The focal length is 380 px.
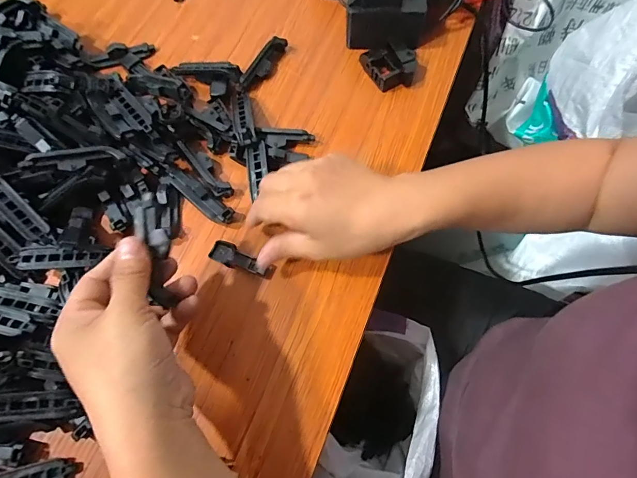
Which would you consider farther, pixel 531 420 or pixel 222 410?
pixel 222 410

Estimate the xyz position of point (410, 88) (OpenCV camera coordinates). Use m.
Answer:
(0.093, -0.150, 0.379)

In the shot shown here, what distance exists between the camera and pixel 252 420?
28.5cm

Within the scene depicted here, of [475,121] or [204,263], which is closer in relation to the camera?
[204,263]

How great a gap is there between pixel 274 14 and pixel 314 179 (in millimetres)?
271

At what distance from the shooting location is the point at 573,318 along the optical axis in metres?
0.24

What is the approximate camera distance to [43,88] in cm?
33.4

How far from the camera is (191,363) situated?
29.7 centimetres

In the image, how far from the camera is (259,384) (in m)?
0.29

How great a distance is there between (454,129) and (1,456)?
714 mm

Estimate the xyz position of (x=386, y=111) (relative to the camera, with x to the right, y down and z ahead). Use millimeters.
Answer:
(67, -125, 373)

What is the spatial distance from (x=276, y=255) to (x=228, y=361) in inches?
3.58

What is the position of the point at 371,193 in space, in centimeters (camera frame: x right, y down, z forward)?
(3.7, -3.1, 26.0)

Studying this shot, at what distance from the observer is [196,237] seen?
0.34 metres

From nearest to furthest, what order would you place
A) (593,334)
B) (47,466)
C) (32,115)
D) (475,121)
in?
(593,334) → (47,466) → (32,115) → (475,121)

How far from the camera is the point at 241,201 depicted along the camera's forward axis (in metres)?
0.34

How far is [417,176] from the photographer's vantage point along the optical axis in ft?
0.91

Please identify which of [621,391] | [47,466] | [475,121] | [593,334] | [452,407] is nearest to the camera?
[621,391]

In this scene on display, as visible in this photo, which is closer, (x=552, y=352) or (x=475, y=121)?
(x=552, y=352)

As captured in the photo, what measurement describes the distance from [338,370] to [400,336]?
0.562ft

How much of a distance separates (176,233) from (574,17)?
643 mm

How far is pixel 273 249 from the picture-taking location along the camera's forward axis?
11.30 inches

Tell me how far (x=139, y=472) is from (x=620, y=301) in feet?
0.88
